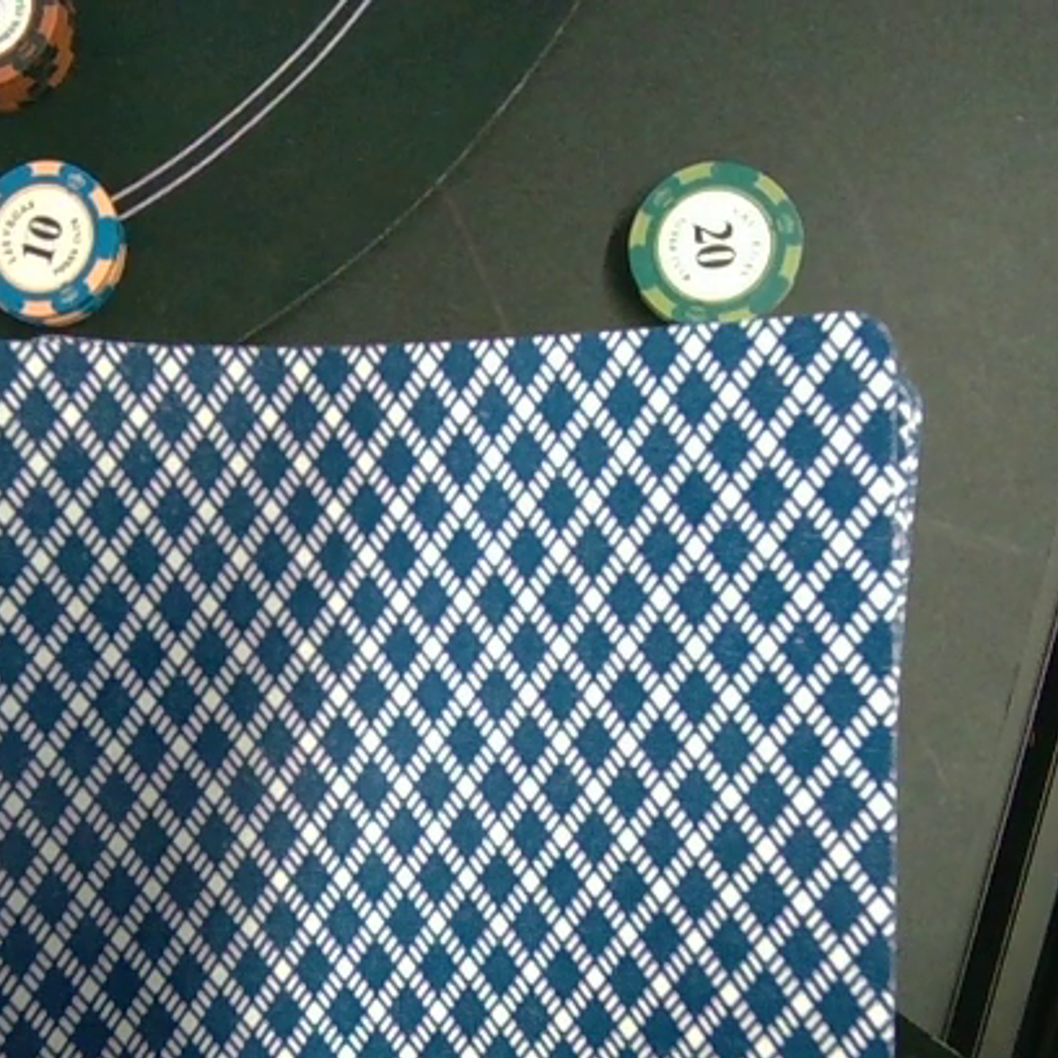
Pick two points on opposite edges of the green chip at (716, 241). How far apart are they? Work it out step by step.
Actual size ≈ 4.0 cm
Endpoints: (631, 241), (802, 241)
Apparent size = 802 - 631 = 171 px
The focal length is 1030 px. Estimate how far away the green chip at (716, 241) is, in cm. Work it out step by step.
Distance = focal length · actual size / apparent size = 1030 · 4.0 / 171 = 24.1 cm
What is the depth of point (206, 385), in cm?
6.5
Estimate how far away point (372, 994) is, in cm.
6.6
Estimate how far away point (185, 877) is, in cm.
6.5
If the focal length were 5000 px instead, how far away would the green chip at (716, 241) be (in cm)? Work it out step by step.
Distance = focal length · actual size / apparent size = 5000 · 4.0 / 171 = 117.0 cm
